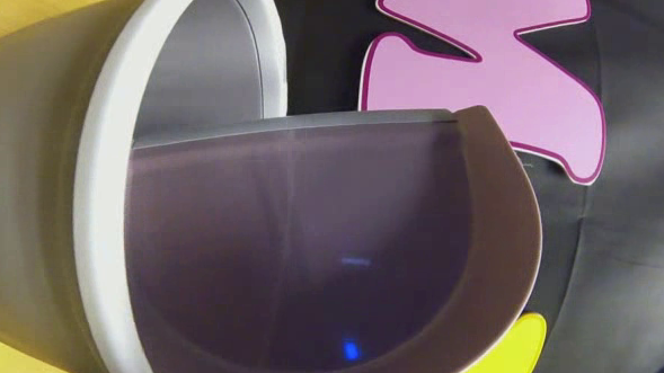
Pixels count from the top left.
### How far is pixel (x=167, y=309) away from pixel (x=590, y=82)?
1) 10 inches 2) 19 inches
2)

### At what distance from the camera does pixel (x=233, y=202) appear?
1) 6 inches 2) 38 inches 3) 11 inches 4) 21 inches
1)

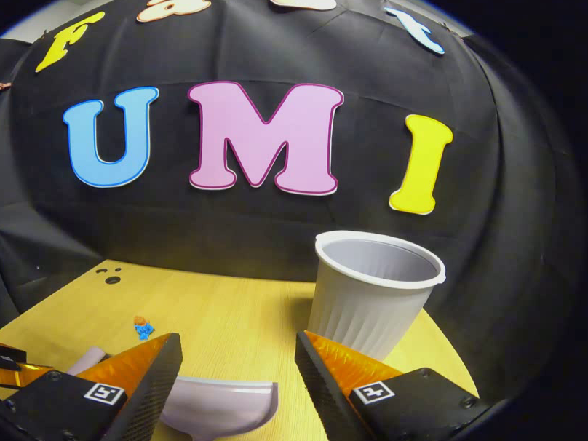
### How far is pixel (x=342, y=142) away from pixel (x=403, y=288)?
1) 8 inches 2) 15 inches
2)

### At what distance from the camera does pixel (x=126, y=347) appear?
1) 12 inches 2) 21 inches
1)

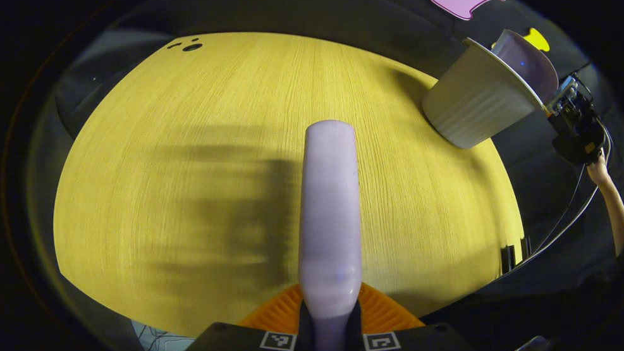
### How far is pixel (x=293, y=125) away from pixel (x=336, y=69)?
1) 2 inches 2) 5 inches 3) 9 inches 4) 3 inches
3)

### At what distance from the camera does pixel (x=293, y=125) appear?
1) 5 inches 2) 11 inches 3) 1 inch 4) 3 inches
2)

